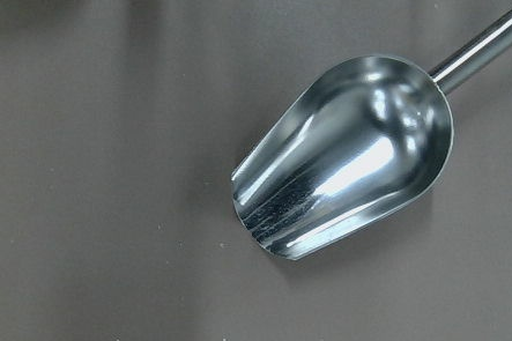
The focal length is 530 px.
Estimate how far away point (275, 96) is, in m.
0.372
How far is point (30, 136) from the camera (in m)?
0.367
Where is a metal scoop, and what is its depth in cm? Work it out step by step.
Pixel: (361, 145)
Endpoints: (377, 55), (437, 175)
Span in pixels = √((437 − 377)² + (175 − 55)²) = 134 px
Actual span ≈ 8.6 cm
Distance from the camera = focal length × actual span / span in pixels = 530 × 8.6 / 134 = 34.0 cm
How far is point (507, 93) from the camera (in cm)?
37.5
